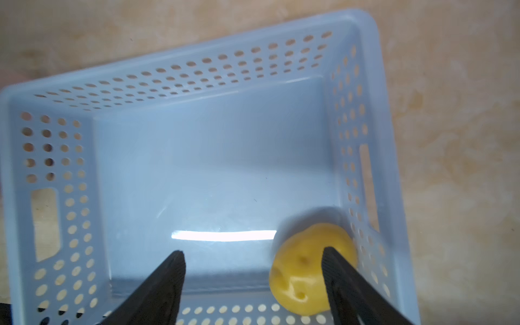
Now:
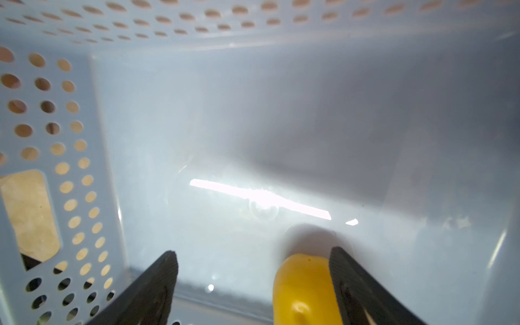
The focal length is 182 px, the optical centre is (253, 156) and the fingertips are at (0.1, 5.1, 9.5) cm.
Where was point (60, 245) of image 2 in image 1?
[60, 246]
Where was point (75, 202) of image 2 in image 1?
[75, 214]
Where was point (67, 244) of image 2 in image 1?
[65, 246]
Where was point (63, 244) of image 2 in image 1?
[63, 245]
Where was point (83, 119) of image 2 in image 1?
[85, 156]
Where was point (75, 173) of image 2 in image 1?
[77, 193]
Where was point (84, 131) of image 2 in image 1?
[85, 164]
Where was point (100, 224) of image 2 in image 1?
[90, 235]
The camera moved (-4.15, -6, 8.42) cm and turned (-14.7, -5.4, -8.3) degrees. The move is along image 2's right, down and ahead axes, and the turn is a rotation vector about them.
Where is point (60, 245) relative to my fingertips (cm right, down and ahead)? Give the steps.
Same point in image 1: (60, 246)
Lens distortion: small
With the camera's turn undone = (60, 246) rotated by (14.7, 5.4, 8.3) degrees = (98, 166)
Parallax in y = 166 − 245 = -79 px
Pixels from centre = 166 − 156 = 10 px
Depth = (focal length × move down − pixels from centre × move ahead) ÷ parallax = (182 × (-6) − 10 × 8.42) ÷ (-79) = (-1092 − 84.2) ÷ (-79) = -1176.2 ÷ (-79) = 14.9 cm
Right of the camera ≈ -15.8 cm
Down from the camera ≈ 6.8 cm
Offset = (right, down, depth) − fingertips = (-15.8, 6.8, 14.9) − (0.1, 5.1, 9.5) = (-15.9, 1.7, 5.4) cm
Between the fingers? no
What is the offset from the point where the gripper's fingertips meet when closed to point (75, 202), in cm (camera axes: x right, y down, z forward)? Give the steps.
Same point in image 1: (75, 214)
Lens distortion: small
With the camera's turn undone = (75, 214) rotated by (14.7, 5.4, 8.3) degrees = (108, 141)
Parallax in y = 141 − 202 = -61 px
Pixels from centre = 141 − 156 = -15 px
Depth = (focal length × move down − pixels from centre × move ahead) ÷ parallax = (182 × (-6) − (-15) × 8.42) ÷ (-61) = (-1092 − (-126.3)) ÷ (-61) = -965.7 ÷ (-61) = 15.8 cm
Right of the camera ≈ -15.4 cm
Down from the camera ≈ 3.8 cm
Offset = (right, down, depth) − fingertips = (-15.4, 3.8, 15.8) − (0.1, 5.1, 9.5) = (-15.5, -1.3, 6.3) cm
Between the fingers? no
